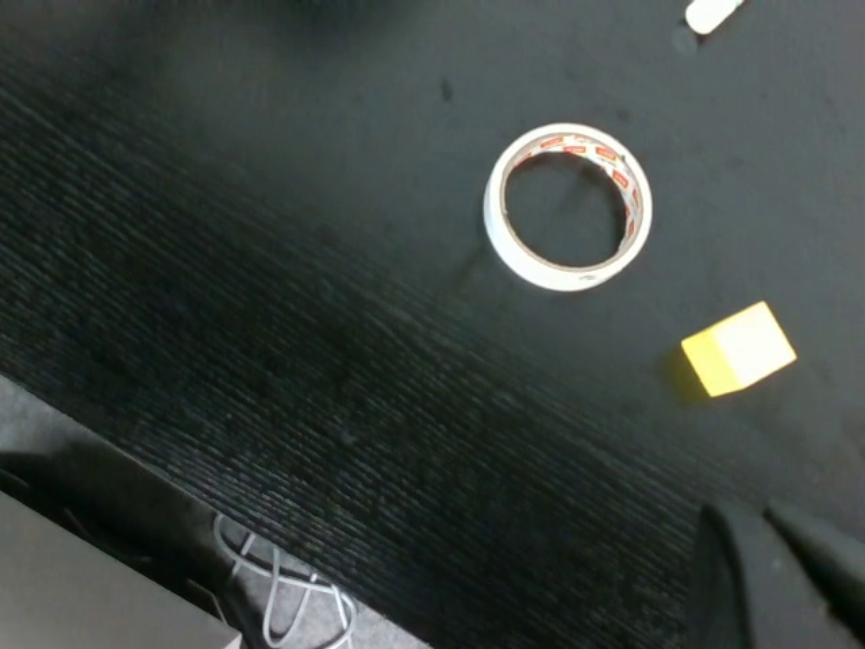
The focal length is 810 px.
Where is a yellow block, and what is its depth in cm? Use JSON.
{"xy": [739, 346], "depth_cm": 43.9}
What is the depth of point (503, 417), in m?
0.445
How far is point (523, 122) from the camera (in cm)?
48.5
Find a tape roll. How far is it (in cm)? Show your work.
Pixel: (503, 223)
Edge pixels: (510, 144), (622, 269)
Apparent size = √((622 - 510)² + (269 - 144)²) = 168 px
Actual size ≈ 9.4 cm
Depth = focal length × actual size / apparent size = 810 × 9.4 / 168 = 45.3 cm
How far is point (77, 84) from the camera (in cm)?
44.4
